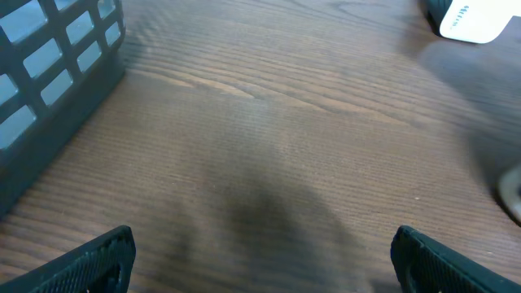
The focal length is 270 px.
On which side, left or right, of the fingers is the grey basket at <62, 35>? Left.
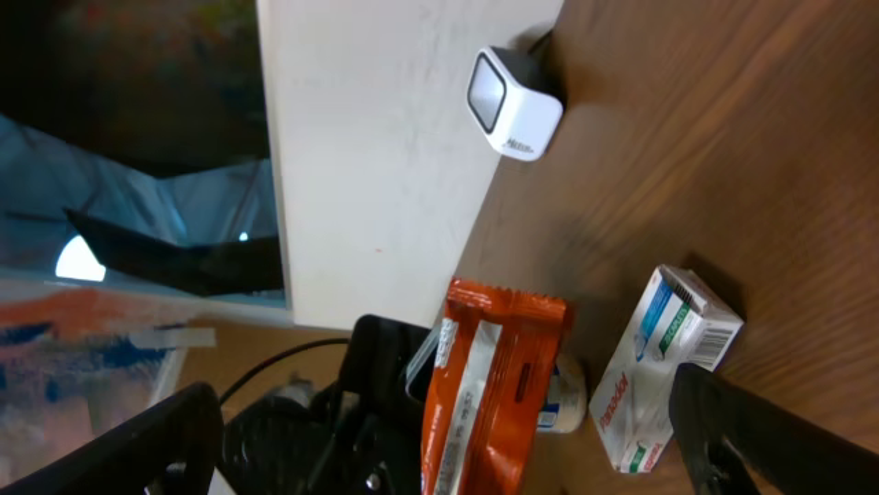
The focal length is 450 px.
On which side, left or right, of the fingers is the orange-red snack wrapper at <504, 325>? Right.
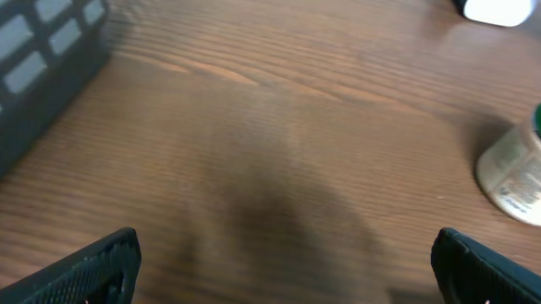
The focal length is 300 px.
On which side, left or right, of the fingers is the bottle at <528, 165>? Right.
